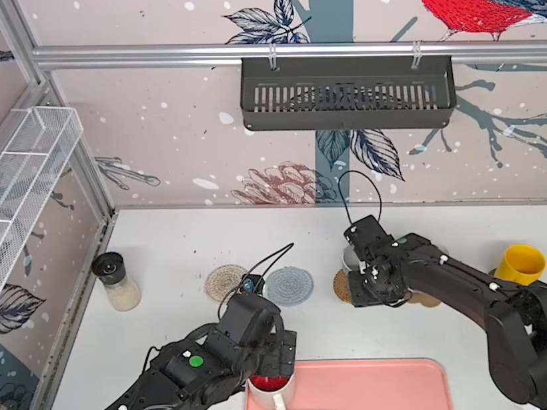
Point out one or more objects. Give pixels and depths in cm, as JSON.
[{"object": "white wire mesh basket", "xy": [47, 136], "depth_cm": 93.8}, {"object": "black hanging basket", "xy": [344, 95], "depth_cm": 107.3}, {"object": "black-lid spice jar", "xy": [109, 268], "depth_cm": 97.4}]
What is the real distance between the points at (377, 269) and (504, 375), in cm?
25.0
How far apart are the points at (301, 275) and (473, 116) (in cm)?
52.8
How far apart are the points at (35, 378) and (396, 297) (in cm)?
74.3
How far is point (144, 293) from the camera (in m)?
1.076
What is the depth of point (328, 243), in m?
1.166
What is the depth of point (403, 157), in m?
1.184
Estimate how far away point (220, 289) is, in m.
1.072
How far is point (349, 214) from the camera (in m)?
0.828
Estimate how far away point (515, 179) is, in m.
1.222
